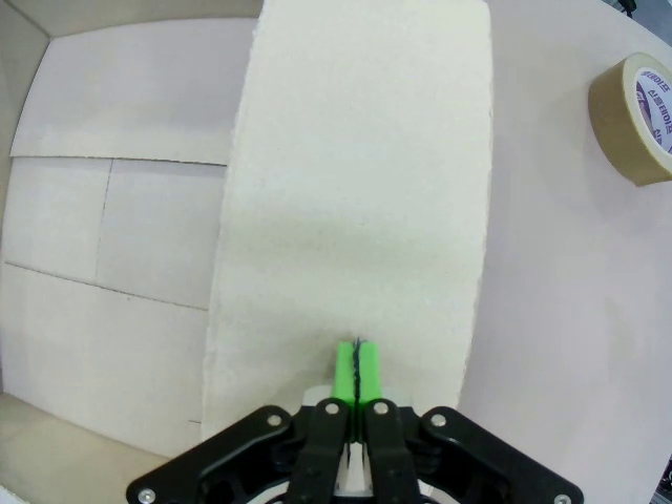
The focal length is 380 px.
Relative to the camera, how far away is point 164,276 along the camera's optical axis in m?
0.243

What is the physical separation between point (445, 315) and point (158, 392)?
0.703ft

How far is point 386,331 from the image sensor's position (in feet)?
0.465

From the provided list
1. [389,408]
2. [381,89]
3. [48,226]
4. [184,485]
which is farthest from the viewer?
[48,226]

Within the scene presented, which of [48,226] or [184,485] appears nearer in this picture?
[184,485]

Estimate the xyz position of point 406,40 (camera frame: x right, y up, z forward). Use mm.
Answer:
(30, 95, 140)

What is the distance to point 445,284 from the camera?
0.467 feet

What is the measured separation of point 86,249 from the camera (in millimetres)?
240

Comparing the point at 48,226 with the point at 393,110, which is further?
the point at 48,226

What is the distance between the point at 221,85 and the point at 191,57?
0.128 ft

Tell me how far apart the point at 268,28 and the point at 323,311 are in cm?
12.1

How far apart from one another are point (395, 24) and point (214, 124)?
0.152 meters

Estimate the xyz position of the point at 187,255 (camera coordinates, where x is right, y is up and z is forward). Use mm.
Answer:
(-102, 4, 243)

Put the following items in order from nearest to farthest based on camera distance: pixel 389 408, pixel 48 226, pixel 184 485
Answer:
pixel 184 485 < pixel 389 408 < pixel 48 226

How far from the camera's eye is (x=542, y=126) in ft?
0.822

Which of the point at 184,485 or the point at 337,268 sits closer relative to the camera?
the point at 184,485

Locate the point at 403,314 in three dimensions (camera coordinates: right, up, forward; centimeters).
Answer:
(2.6, -2.0, 14.2)

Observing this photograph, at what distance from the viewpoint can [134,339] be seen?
0.794 feet

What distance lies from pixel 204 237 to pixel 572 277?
0.901ft

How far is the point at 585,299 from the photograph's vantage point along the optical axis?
252mm

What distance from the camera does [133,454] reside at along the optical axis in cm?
23.3

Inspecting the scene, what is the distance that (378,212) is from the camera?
14.1cm

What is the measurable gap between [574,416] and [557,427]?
0.77 inches
